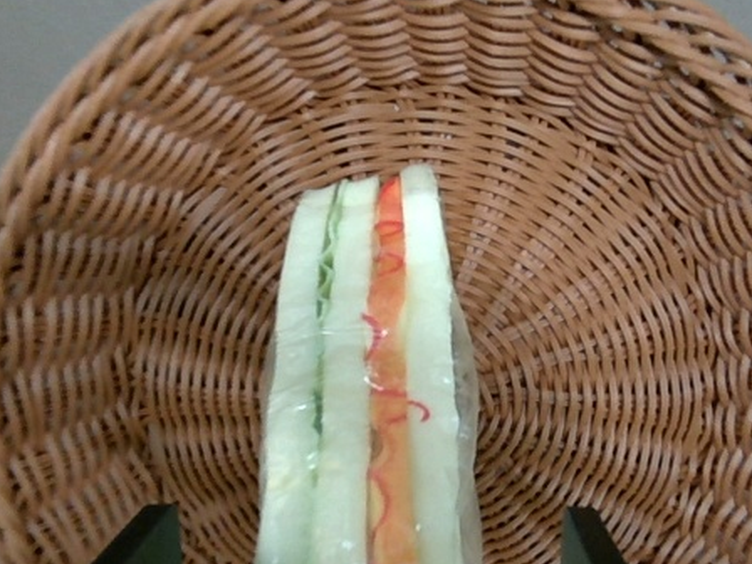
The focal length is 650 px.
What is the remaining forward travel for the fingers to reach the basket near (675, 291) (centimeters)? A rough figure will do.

Still 8 centimeters.

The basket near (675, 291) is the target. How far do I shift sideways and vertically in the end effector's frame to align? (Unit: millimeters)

You'd move 104 millimeters right and 46 millimeters up.

